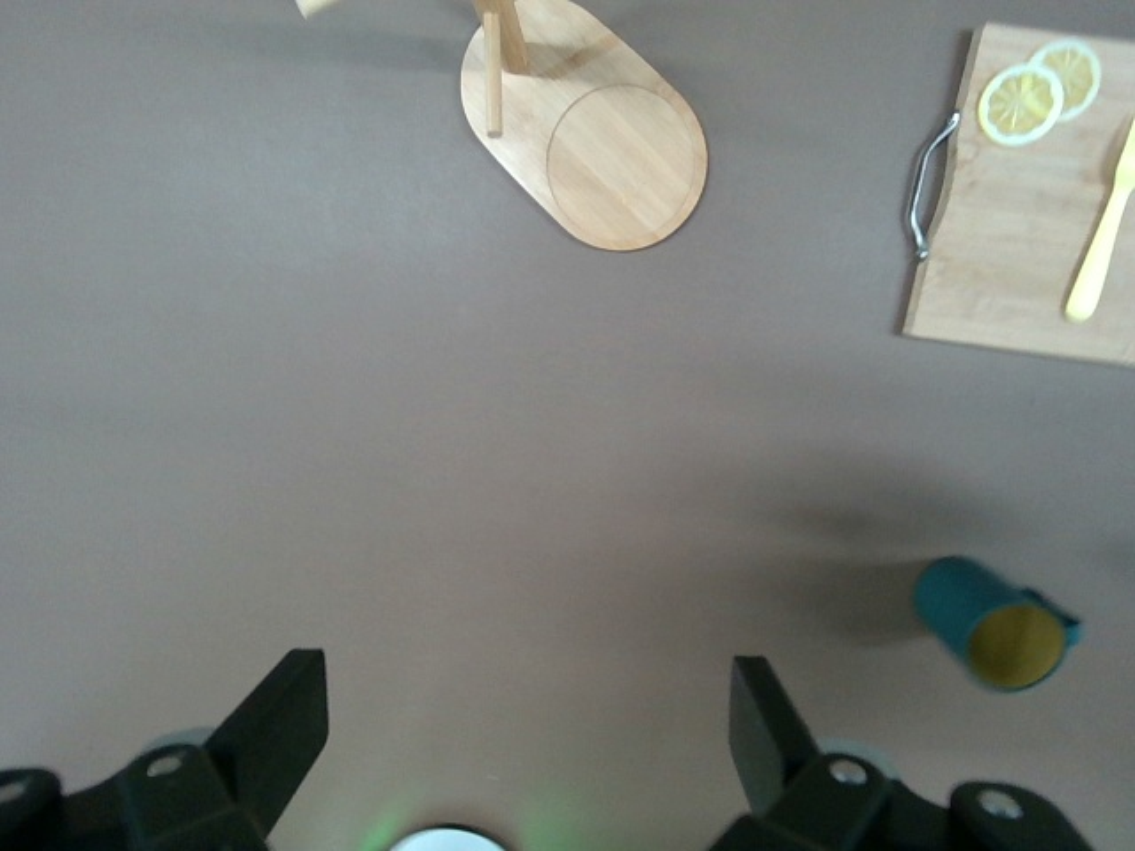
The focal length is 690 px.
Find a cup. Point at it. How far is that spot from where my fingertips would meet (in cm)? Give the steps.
Where the fingertips would meet: pixel (529, 693), depth: about 16.4 cm
Cup: pixel (1011, 637), depth: about 56.5 cm
Forward = object depth - fingertip depth = 56.5 - 16.4 = 40.1 cm
Right of the fingertips: about 37.4 cm
Down from the fingertips: about 10.7 cm
Total distance = sqrt(forward^2 + right^2 + down^2) = sqrt(40.1^2 + 37.4^2 + 10.7^2) = 55.9 cm
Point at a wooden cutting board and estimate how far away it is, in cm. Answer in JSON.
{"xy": [1018, 208], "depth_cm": 54.6}
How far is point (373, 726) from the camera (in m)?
0.683
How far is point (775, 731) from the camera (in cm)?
11.8
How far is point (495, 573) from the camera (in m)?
0.644
